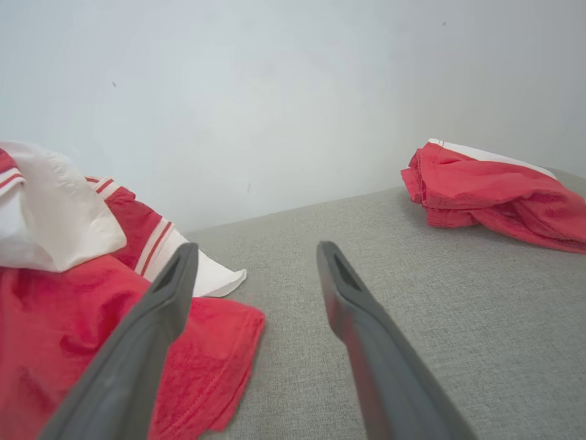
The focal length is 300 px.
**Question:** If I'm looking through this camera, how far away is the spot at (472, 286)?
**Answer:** Around 23.6 centimetres.

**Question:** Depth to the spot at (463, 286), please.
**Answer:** 23.7 centimetres from the camera.

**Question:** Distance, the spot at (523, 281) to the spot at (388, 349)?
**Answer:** About 22.1 centimetres apart.

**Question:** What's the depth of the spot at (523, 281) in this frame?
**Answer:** Looks like 23.3 centimetres.

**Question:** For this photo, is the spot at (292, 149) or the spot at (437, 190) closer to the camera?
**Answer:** It's the spot at (437, 190).

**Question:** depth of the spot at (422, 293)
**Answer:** Maybe 23.9 centimetres.

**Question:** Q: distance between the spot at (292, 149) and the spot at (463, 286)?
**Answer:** approx 37.2 centimetres

